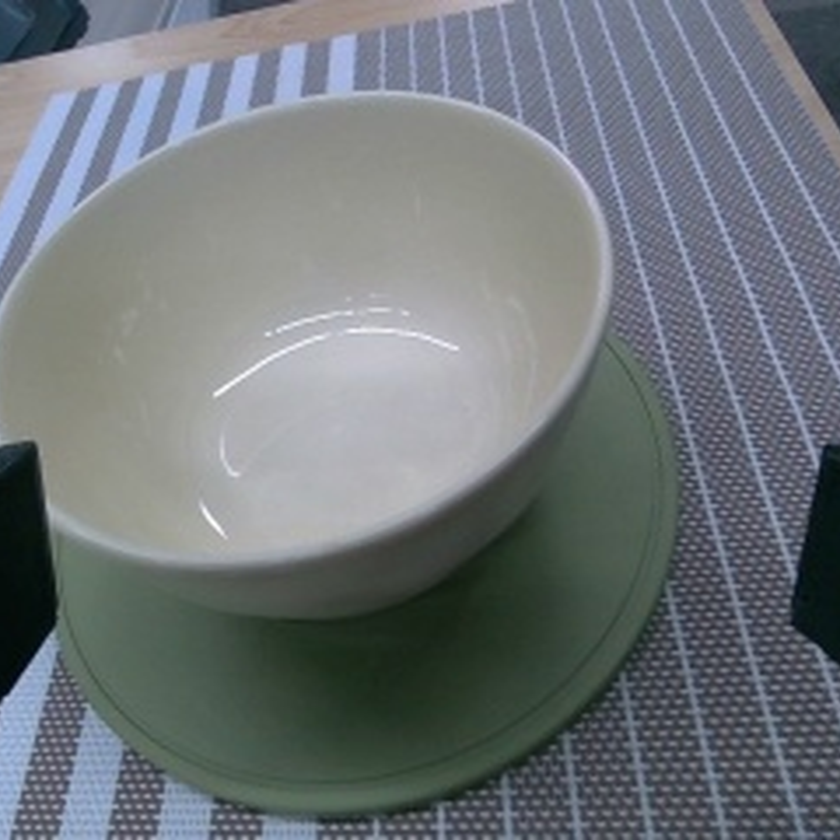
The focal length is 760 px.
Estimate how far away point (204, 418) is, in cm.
19.7
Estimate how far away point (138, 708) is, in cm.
16.9
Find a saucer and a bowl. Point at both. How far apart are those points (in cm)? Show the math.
Saucer: pixel (495, 666), depth ~ 15.8 cm
Bowl: pixel (320, 330), depth ~ 20.6 cm
Gap in the image plane ~ 8.5 cm
Depth gap = 20.6 - 15.8 = 4.8 cm
Straight-line distance = sqrt(gap in the image plane**2 + depth gap**2) = sqrt(8.5**2 + 4.8**2) = 9.8 cm
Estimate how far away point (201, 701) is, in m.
0.167
